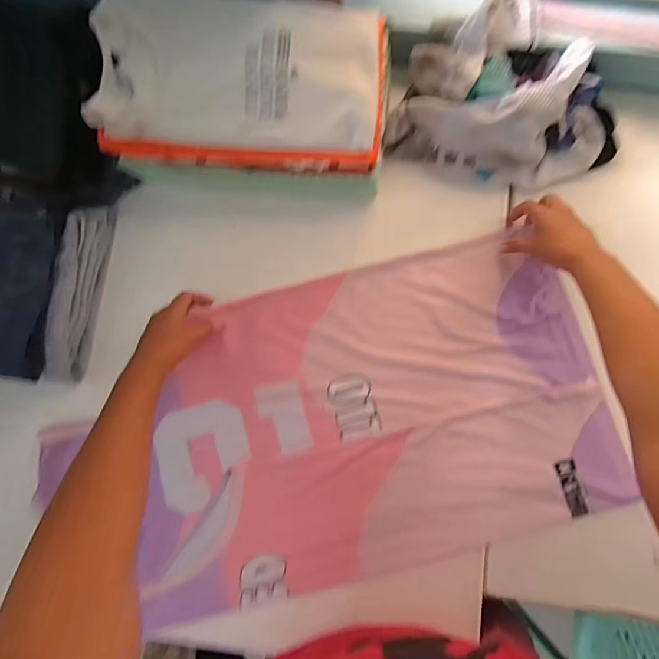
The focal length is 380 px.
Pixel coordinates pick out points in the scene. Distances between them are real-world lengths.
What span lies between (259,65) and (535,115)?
13.03 inches

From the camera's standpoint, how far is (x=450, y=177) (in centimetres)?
50.2

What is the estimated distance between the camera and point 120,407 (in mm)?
385

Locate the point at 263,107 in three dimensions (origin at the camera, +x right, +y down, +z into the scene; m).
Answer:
(-0.074, -0.255, 0.428)

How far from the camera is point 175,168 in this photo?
49.2cm

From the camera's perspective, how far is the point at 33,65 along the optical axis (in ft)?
1.451

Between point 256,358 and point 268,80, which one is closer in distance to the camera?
point 268,80

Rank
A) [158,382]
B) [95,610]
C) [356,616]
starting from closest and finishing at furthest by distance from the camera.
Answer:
[95,610], [158,382], [356,616]

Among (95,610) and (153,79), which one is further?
(153,79)

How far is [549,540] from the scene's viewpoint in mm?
479

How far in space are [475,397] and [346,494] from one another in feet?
0.669

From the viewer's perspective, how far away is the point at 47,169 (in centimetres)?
48.0

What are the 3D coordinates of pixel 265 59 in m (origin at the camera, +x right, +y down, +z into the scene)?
(-0.070, -0.300, 0.411)

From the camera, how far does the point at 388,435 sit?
502 millimetres

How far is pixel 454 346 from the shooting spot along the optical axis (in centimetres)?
49.8

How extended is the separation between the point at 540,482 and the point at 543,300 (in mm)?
229

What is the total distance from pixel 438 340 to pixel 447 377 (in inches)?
1.97

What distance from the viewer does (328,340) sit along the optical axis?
51.6cm

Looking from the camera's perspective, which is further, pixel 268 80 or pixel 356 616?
pixel 356 616

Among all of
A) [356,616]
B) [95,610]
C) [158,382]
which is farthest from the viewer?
[356,616]

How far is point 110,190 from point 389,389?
466 mm

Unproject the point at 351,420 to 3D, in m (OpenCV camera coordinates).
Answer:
(0.031, 0.116, 0.508)

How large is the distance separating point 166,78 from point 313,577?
62.0 centimetres
